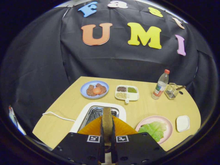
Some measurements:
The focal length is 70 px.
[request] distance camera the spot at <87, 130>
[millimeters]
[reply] 78 millimeters
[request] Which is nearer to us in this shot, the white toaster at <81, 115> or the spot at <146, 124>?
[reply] The white toaster at <81, 115>
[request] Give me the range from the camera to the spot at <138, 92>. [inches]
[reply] 19.7 inches
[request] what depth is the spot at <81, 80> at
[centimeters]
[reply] 64.0 centimeters
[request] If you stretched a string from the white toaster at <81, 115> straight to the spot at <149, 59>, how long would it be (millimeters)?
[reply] 768 millimeters
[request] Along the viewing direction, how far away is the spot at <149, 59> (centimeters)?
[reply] 63.9 centimeters
